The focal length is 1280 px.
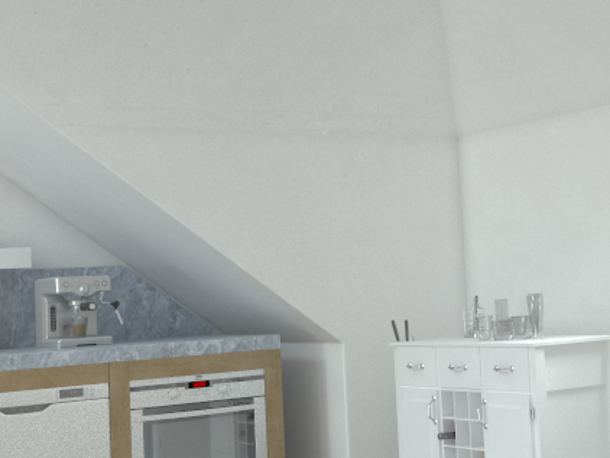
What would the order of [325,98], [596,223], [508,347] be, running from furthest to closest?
[325,98], [596,223], [508,347]

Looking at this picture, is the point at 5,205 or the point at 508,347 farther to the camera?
the point at 5,205

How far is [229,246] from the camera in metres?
5.67

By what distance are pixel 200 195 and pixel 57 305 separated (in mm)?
922

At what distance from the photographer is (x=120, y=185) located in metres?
5.55

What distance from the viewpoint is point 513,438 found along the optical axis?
489cm

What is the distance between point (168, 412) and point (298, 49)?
5.42 ft

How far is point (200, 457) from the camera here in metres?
5.71

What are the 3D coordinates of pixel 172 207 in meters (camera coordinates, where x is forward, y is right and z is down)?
(5.56, -0.55, -0.09)

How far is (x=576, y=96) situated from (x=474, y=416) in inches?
56.7

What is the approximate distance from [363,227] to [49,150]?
1.44 meters

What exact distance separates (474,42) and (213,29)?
115 centimetres

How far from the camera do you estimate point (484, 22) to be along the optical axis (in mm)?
5406

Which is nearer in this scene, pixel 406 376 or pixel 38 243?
pixel 406 376

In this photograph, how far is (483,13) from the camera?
536cm

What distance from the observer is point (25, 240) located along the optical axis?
6.38 m

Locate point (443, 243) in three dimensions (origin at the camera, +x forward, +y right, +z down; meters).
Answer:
(6.22, 0.67, 0.07)

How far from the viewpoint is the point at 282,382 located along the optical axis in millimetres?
6424

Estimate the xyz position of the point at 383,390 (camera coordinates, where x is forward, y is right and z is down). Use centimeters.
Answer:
(600, 37, 75)

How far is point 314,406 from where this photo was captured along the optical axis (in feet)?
20.2

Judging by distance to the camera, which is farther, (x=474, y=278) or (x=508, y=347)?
(x=474, y=278)

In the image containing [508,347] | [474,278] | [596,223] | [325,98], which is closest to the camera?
[508,347]

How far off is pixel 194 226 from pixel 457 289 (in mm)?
1406
